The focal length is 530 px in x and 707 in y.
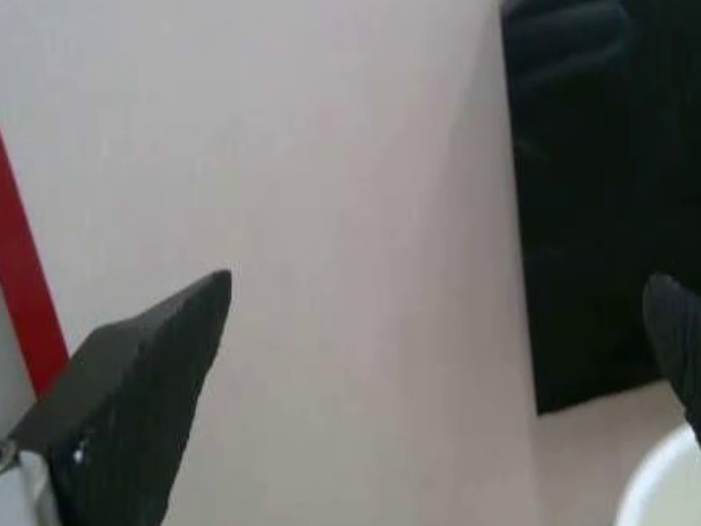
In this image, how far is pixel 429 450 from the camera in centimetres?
54.3

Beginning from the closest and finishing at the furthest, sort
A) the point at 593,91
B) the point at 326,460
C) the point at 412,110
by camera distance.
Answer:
1. the point at 593,91
2. the point at 412,110
3. the point at 326,460

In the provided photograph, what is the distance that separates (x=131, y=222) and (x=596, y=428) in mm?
488

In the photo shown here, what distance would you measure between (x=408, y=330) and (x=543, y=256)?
0.482 ft

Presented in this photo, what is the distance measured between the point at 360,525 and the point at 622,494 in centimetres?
28.6

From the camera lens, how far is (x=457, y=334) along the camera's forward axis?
1.672ft

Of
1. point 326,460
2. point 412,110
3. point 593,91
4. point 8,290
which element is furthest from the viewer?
point 8,290

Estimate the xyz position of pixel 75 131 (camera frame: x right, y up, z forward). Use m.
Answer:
(-0.249, 0.089, 0.502)

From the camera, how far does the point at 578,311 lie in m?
0.438

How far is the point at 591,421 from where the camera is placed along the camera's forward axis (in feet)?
1.701

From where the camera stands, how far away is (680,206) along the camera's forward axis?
40.1 centimetres

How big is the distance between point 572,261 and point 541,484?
21.3cm

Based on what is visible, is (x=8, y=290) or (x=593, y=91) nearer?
(x=593, y=91)

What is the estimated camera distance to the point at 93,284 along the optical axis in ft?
1.756

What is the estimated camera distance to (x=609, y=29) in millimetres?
366

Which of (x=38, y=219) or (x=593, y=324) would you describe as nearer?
(x=593, y=324)

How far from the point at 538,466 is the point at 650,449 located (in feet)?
0.385

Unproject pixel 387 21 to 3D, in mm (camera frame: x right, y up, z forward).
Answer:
(33, 154, 451)

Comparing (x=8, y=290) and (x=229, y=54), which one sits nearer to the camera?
(x=229, y=54)

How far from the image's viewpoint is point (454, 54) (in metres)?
0.451

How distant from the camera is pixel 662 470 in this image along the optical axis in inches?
11.21

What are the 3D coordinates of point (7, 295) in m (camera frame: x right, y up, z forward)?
(-0.433, -0.032, 0.698)

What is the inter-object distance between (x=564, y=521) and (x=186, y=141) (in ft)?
1.597
